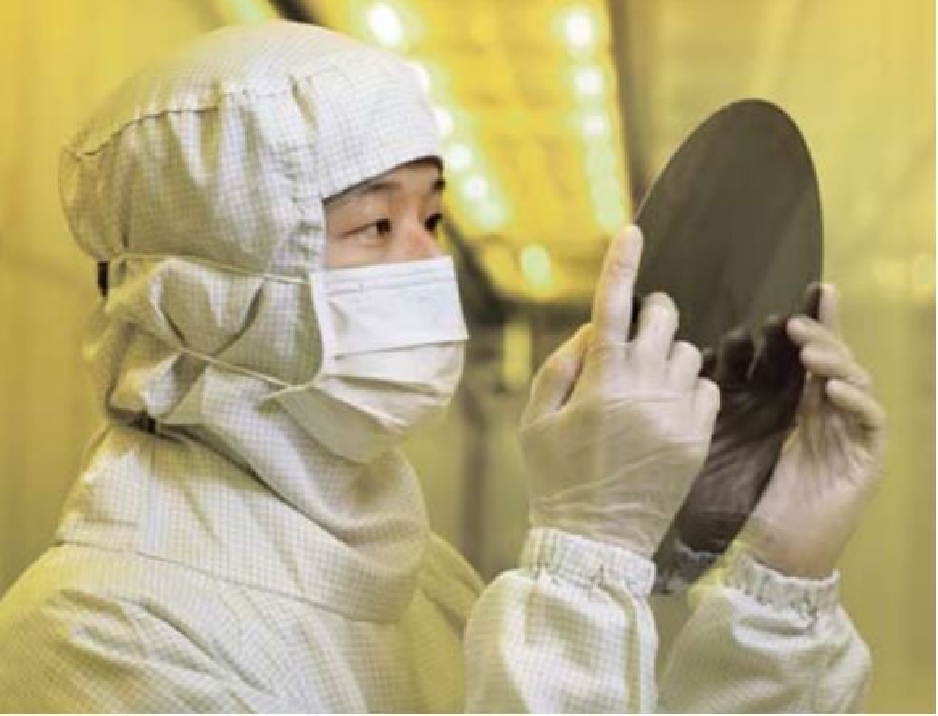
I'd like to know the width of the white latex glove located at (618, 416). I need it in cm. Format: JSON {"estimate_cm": 10.8}
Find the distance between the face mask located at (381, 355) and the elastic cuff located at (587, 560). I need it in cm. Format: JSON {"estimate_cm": 22.8}
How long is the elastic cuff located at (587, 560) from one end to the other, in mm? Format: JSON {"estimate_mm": 75}
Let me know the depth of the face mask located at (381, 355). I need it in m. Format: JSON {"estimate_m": 1.391}
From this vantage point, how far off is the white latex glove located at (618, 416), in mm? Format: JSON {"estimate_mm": 1265}
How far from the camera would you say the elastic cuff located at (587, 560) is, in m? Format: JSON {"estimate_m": 1.238}
